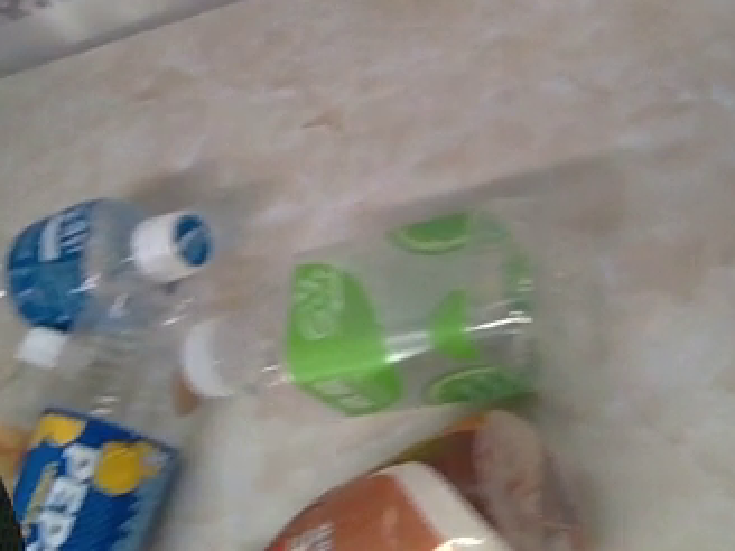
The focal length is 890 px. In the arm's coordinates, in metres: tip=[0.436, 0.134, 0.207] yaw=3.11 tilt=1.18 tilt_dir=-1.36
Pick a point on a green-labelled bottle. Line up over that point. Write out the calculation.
Green-labelled bottle: pixel (399, 319)
Spot straight below the gripper: below the image
Error right in the image ~ -0.092 m
Error up in the image ~ 0.110 m
Image right, in the arm's axes = (cos(yaw), sin(yaw)) = (cos(3.11), sin(3.11)) = (-1.000, 0.032)
Image up, in the arm's axes = (-sin(yaw), cos(yaw)) = (-0.032, -1.000)
Move = error right * image right + error up * image up = -0.092 * (-1.000, 0.032) + 0.110 * (-0.032, -1.000) = (0.088, -0.113) m
New position = tip + move = (0.436, 0.134) + (0.088, -0.113) = (0.524, 0.021) m
Distance to move = sqrt(0.088**2 + (-0.113)**2) = 0.143 m
Already lined up (within 0.02 m)? 0.143 >= 0.02, so no
